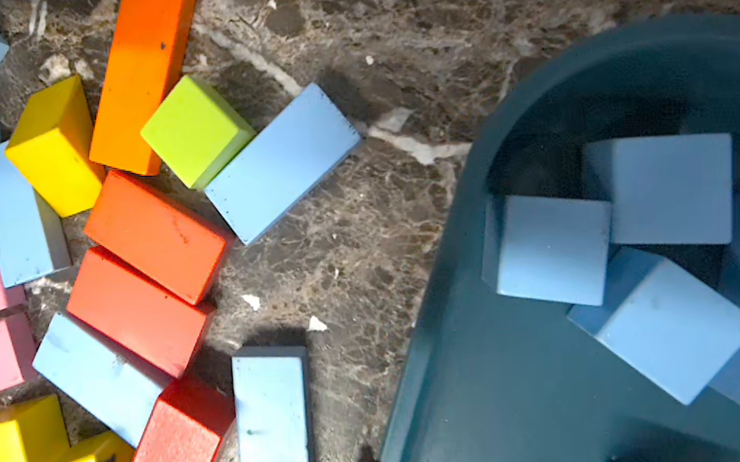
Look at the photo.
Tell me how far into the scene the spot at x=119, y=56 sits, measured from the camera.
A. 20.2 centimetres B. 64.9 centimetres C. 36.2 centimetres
A. 20.2 centimetres
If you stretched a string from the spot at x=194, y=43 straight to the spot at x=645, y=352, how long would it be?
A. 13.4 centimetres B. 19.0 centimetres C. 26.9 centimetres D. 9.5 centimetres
B. 19.0 centimetres
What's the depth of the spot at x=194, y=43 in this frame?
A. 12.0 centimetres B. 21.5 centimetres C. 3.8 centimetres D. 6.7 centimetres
B. 21.5 centimetres
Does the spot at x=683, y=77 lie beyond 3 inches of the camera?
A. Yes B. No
A. Yes
